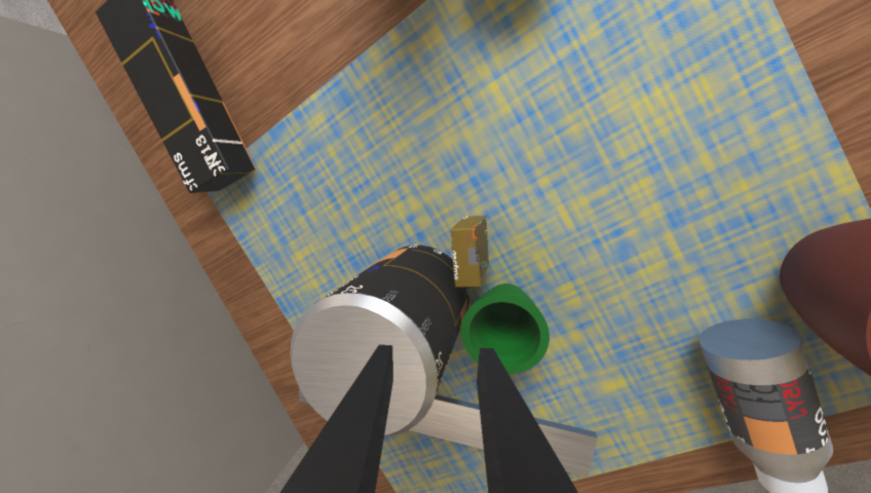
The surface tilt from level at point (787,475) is 33 deg.
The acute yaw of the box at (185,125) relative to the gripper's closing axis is 64 deg.
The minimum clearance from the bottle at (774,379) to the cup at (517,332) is 9cm.
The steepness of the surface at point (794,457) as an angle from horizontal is 9 deg.
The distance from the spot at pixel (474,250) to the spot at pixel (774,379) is 17cm.
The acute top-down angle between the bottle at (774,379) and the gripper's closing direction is 65 deg.
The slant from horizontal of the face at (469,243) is 0 deg.
